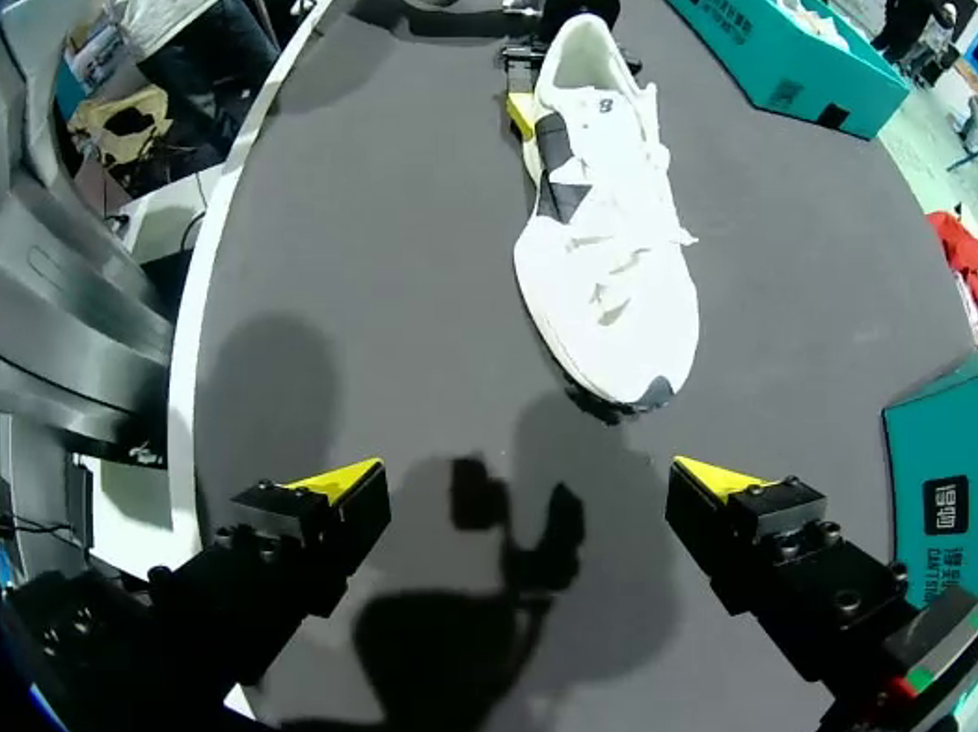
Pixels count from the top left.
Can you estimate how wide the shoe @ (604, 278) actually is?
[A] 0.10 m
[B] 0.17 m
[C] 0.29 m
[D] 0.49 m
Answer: [A] 0.10 m
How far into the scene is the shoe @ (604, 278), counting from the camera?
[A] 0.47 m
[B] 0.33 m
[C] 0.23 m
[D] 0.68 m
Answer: [C] 0.23 m
